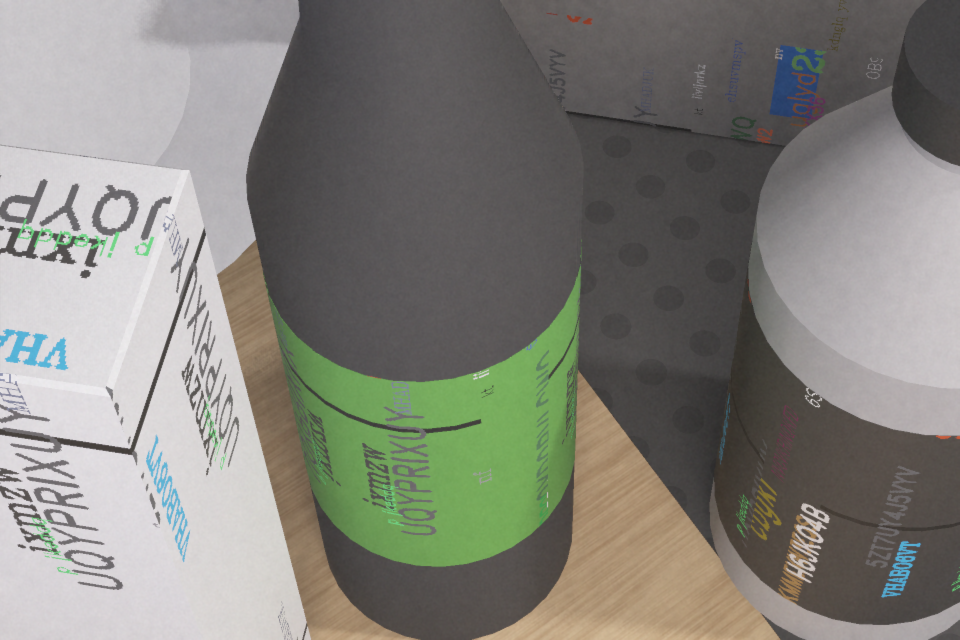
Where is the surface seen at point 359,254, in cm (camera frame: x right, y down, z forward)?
(-2.0, -1.1, 30.3)

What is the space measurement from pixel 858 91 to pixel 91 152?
207 mm

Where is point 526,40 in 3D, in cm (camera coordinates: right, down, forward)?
(1.2, -7.4, 48.6)

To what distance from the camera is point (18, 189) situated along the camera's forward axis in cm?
26.5

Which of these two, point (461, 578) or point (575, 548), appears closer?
point (461, 578)

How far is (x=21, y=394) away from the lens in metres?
0.250

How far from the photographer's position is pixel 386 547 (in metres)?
0.387

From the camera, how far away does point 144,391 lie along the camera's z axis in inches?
10.27

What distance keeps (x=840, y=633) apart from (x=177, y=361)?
0.648 ft

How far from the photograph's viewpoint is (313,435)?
36.6cm

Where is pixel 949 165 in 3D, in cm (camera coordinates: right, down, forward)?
(7.9, -2.6, 30.6)

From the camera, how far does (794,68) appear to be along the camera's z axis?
473mm

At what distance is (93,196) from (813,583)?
0.654 ft

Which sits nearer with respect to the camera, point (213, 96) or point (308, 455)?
point (308, 455)

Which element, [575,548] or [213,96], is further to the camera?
[213,96]

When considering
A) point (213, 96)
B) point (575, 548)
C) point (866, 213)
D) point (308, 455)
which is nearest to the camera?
point (866, 213)

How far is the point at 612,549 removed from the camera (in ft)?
1.427

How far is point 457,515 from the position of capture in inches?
14.61

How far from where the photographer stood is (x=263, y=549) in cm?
34.9

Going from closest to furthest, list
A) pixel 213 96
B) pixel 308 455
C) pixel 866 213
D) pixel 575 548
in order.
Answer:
1. pixel 866 213
2. pixel 308 455
3. pixel 575 548
4. pixel 213 96

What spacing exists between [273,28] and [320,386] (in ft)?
0.651

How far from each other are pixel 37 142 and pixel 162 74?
40 mm
